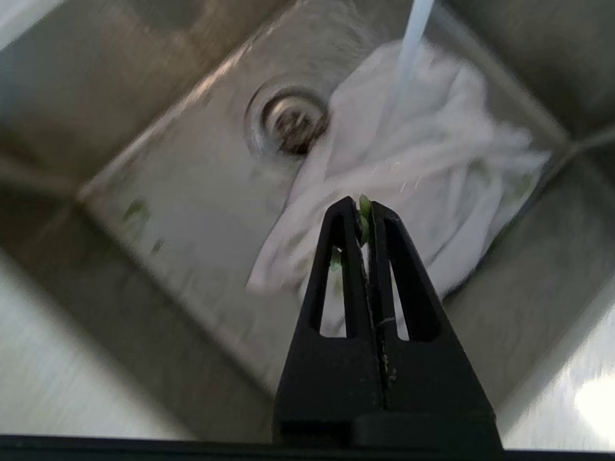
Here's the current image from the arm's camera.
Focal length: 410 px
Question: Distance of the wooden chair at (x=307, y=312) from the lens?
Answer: No wooden chair in view

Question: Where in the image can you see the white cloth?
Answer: (x=424, y=147)

